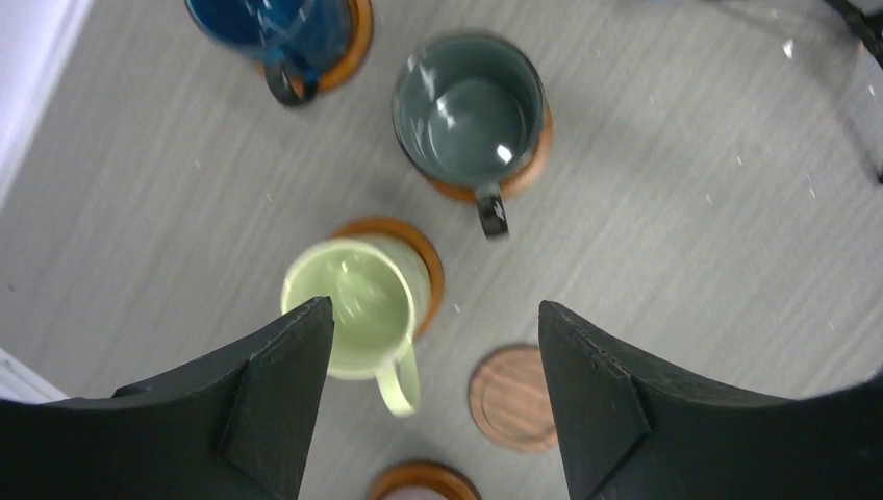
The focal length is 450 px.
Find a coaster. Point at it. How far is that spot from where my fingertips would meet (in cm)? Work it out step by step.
Where the fingertips would meet: pixel (433, 307), depth ≈ 14.9 cm
Coaster: pixel (510, 406), depth ≈ 36.8 cm
Ahead = object depth − fingertip depth = 36.8 − 14.9 = 21.9 cm
Right of the fingertips ≈ 5.9 cm
Down from the fingertips ≈ 10.8 cm
Distance = √(ahead² + right² + down²) = √(21.9² + 5.9² + 10.8²) = 25.1 cm
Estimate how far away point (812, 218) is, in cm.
32.8
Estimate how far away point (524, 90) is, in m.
0.287
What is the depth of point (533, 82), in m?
0.257
